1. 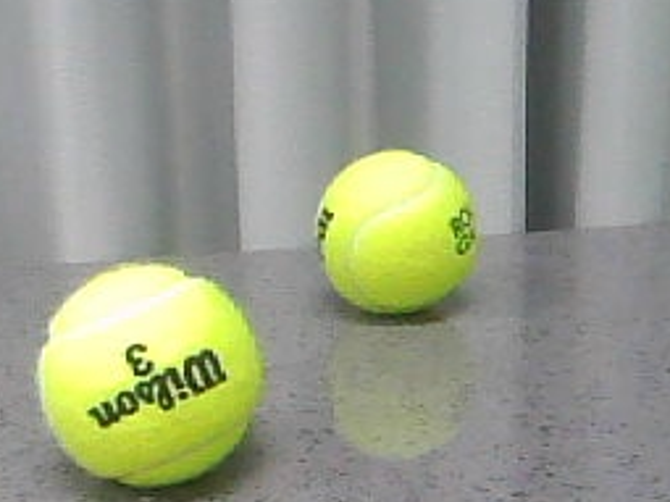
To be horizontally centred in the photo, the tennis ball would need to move right.
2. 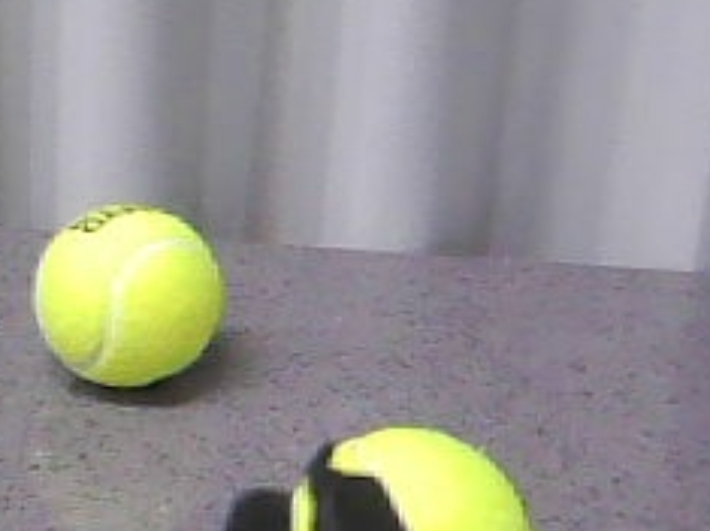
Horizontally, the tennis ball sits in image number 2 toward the left.
